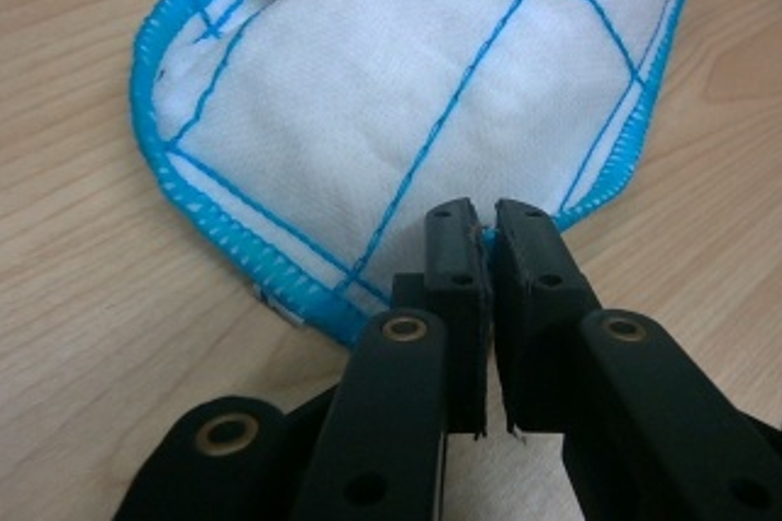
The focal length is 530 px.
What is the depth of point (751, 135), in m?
0.158
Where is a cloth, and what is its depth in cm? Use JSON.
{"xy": [403, 74], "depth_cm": 12.6}
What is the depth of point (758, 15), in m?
0.192
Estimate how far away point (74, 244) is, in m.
0.103
